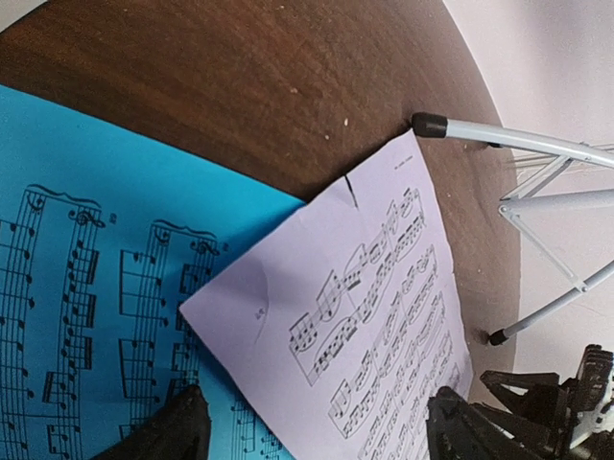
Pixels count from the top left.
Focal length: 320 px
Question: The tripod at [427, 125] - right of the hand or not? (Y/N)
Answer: Y

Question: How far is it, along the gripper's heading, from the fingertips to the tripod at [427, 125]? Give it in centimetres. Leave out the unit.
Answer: 17.2

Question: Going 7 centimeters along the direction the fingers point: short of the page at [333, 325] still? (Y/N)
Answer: N

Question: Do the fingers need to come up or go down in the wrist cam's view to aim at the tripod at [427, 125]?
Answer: up

